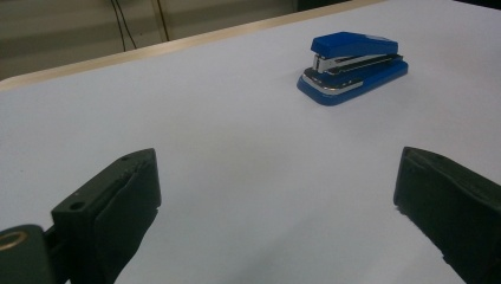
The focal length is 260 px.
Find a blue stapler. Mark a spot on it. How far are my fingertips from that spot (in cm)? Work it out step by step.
Where the fingertips would meet: at (272, 159), depth: about 11.4 cm
Blue stapler: at (357, 62), depth: about 27.5 cm
Ahead = object depth - fingertip depth = 27.5 - 11.4 = 16.1 cm
Right of the fingertips: about 10.5 cm
Down from the fingertips: about -9.4 cm
Distance = sqrt(ahead^2 + right^2 + down^2) = sqrt(16.1^2 + 10.5^2 + (-9.4)^2) = 21.4 cm
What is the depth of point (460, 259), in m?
0.07
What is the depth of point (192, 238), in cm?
16.4
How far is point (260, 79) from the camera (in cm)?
30.7
